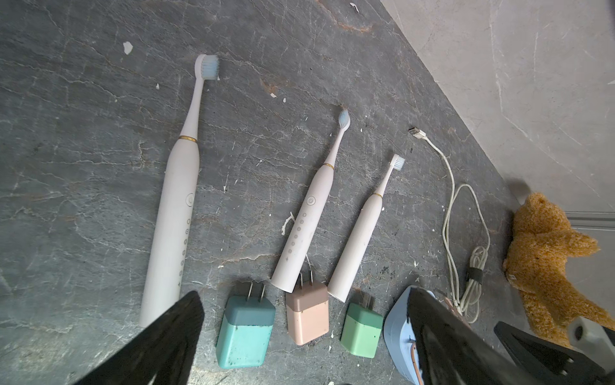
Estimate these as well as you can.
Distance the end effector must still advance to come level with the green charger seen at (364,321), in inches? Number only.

3.7

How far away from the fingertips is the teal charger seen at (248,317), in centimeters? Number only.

12.1

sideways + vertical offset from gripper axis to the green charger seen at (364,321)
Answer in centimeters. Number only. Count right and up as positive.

(+6.7, -16.0)

